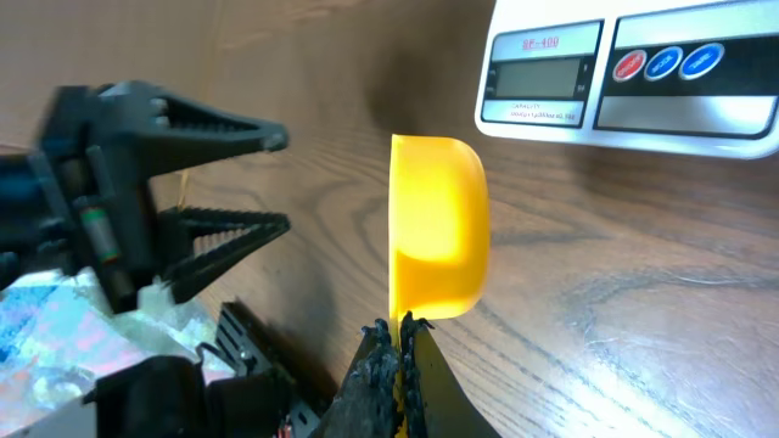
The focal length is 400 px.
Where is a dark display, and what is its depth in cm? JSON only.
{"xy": [528, 78], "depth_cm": 23.0}
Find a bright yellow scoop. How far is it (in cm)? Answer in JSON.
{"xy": [440, 200], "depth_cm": 10.4}
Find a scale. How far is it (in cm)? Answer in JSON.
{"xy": [642, 74], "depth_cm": 18.5}
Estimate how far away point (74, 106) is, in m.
0.17
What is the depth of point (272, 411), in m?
0.36
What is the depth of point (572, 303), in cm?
21.4
